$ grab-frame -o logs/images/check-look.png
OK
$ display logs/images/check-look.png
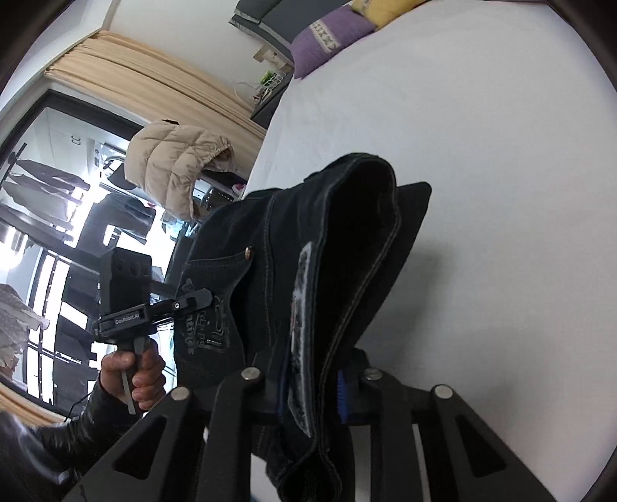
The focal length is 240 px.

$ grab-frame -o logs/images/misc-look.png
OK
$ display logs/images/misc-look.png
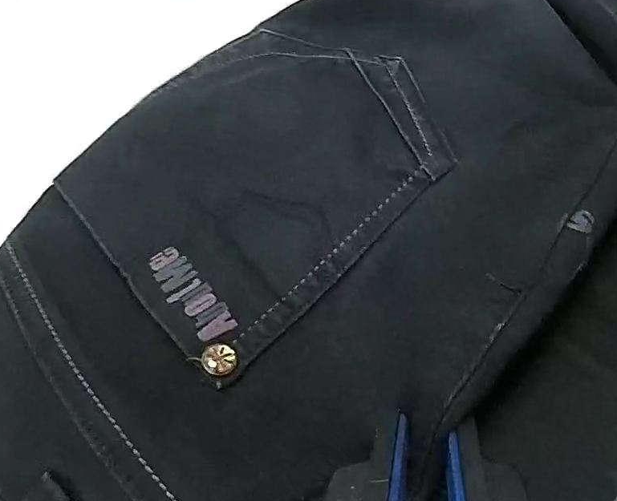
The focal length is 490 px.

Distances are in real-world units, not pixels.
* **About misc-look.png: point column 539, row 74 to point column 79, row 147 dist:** 10.4 inches
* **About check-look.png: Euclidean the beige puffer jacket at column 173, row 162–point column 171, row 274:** 26.6 inches
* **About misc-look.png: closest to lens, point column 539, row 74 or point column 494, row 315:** point column 494, row 315
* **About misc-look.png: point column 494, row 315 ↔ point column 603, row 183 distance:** 2.5 inches
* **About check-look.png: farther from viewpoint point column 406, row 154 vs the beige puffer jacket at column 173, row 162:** the beige puffer jacket at column 173, row 162
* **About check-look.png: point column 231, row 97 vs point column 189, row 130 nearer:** point column 189, row 130
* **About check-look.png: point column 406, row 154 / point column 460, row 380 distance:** 9.7 inches
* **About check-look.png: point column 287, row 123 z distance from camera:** 24.2 inches
